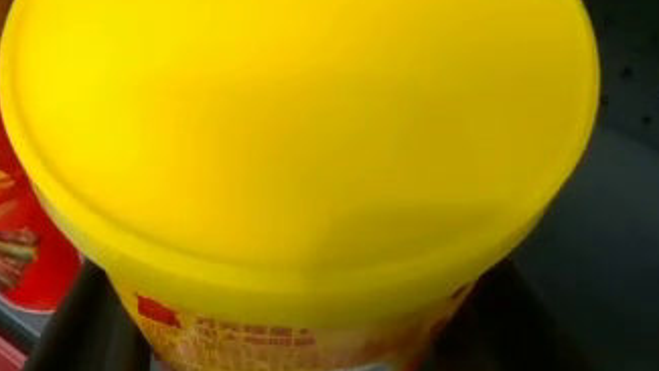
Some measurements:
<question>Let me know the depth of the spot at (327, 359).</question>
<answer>about 8.1 cm</answer>
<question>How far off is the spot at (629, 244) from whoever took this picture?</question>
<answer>about 39.0 cm</answer>
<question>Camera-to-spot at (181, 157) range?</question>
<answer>about 7.0 cm</answer>
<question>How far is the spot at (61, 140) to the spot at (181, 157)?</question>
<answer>about 1.3 cm</answer>
